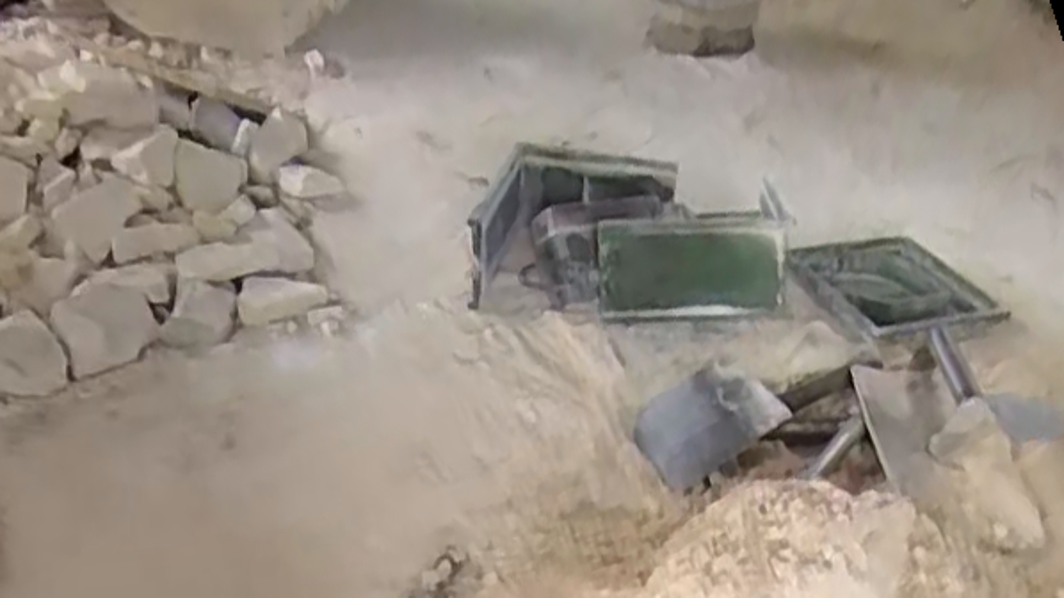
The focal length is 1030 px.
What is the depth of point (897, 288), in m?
1.217
